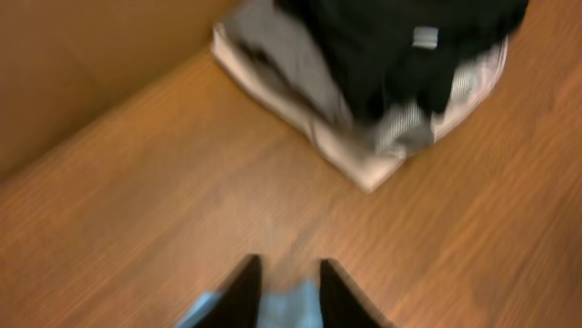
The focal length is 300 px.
### Suppose you trimmed away the left half of the picture. Would most of the black garment near (386, 72) remain?
yes

### If you covered the half of the photo that doesn't show the part of the black garment near (386, 72), which half would stay visible, left or right?
right

